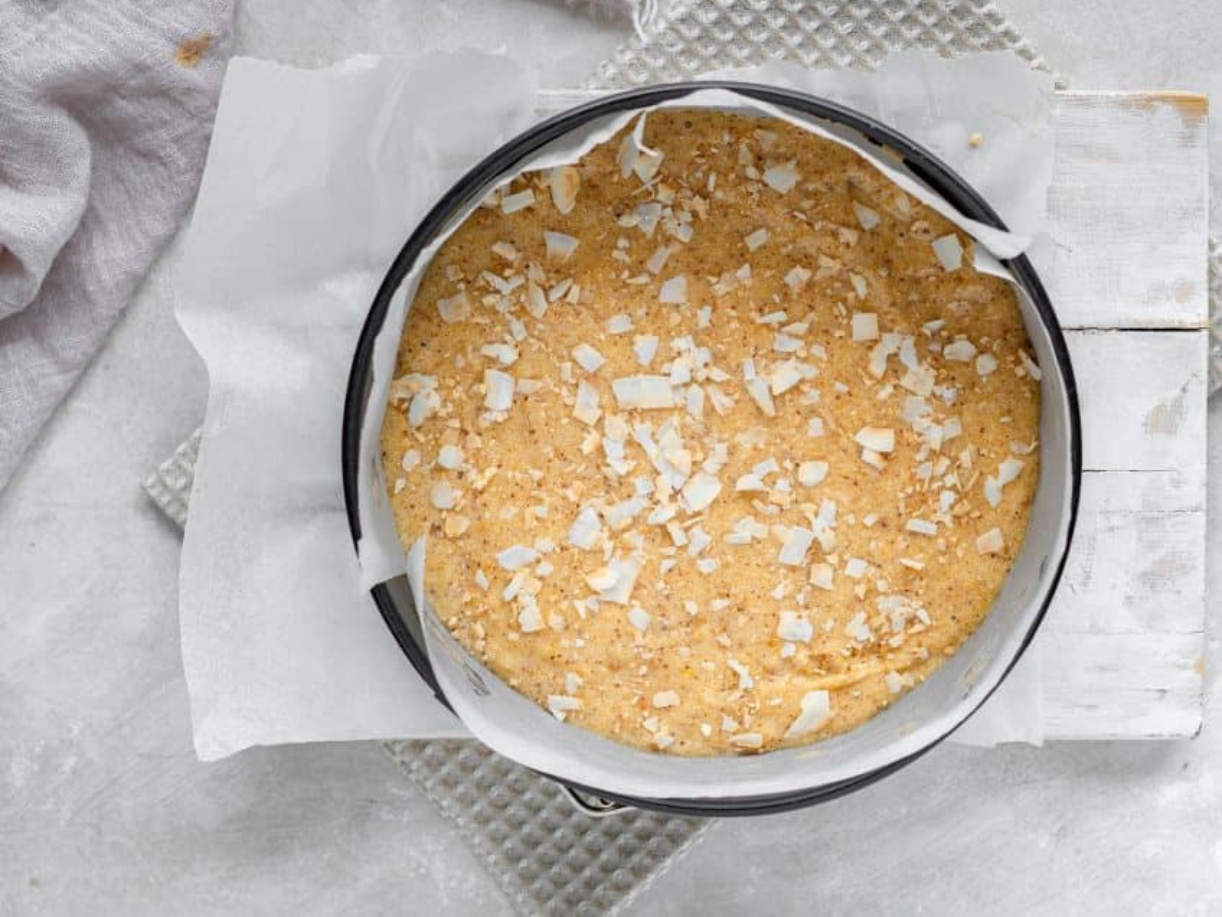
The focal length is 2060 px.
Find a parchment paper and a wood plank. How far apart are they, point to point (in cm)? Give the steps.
Parchment paper: at (307, 319), depth ~ 66.8 cm
Wood plank: at (1129, 212), depth ~ 69.4 cm
Offset in the image plane ~ 27.4 cm
Depth offset = 69.4 - 66.8 = 2.6 cm
Distance = sqrt(offset in the image plane**2 + depth offset**2) = sqrt(27.4**2 + 2.6**2) = 27.5 cm
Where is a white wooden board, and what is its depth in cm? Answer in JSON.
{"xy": [1129, 410], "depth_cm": 69.8}
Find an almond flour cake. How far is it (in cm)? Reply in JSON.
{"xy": [714, 437], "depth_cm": 66.7}
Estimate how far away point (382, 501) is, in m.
0.660
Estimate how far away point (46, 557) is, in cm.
75.4
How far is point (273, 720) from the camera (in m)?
0.678
